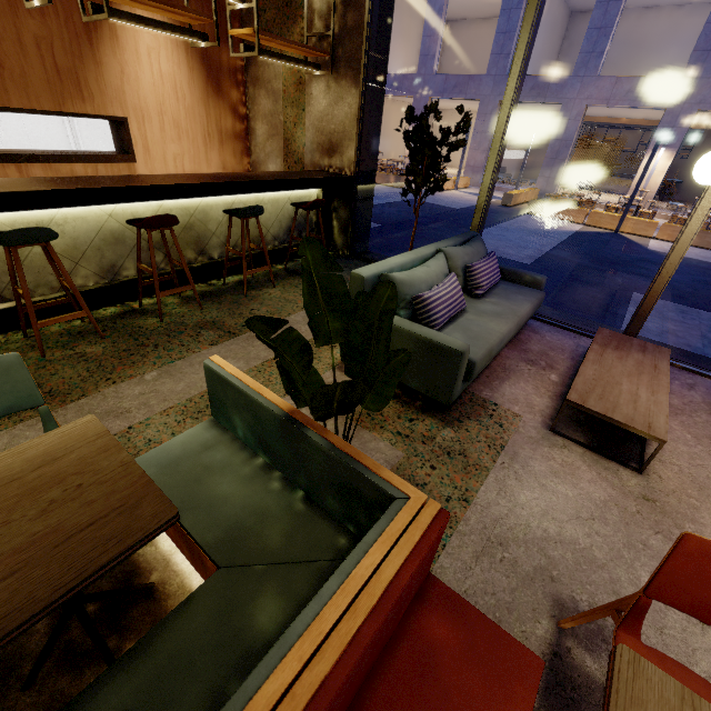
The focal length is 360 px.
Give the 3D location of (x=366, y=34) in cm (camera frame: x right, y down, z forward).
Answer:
(13, -397, 440)

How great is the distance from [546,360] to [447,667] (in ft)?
10.3

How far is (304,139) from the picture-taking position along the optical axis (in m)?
5.55

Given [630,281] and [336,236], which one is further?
[630,281]

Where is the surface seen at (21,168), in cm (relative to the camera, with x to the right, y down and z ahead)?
(-398, -223, 424)

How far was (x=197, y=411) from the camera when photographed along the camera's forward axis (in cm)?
255

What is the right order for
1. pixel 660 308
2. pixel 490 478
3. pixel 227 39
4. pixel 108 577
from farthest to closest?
pixel 660 308, pixel 227 39, pixel 490 478, pixel 108 577

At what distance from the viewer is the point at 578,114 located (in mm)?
16234

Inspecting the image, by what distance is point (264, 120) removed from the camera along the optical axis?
5906 millimetres

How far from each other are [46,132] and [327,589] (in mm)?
11455

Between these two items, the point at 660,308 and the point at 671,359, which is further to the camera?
the point at 660,308

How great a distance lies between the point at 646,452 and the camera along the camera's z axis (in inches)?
103

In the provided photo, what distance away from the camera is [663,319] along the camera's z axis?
5883 millimetres

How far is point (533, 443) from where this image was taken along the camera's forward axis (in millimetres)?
2580

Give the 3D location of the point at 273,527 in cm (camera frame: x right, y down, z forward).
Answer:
(-33, 68, 142)

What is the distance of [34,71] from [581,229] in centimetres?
1385

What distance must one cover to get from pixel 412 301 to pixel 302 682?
243cm

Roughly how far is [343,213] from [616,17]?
59.1 feet

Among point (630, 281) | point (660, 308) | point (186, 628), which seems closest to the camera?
point (186, 628)

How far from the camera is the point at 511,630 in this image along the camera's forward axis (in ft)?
5.18

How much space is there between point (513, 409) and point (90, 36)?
20.7 ft

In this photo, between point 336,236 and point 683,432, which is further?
point 336,236

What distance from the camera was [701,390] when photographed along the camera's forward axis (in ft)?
11.1
